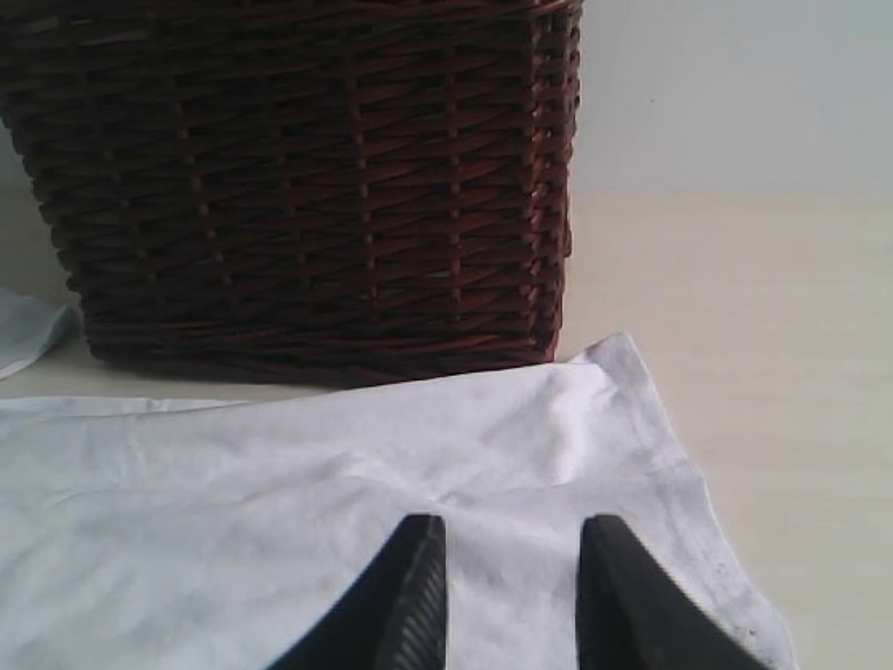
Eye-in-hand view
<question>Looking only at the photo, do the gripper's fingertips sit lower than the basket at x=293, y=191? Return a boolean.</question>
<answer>true</answer>
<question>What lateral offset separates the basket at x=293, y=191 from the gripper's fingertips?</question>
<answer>10 cm left</answer>
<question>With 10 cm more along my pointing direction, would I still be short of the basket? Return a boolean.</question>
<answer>true</answer>
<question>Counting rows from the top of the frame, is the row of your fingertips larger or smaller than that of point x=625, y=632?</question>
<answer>smaller</answer>
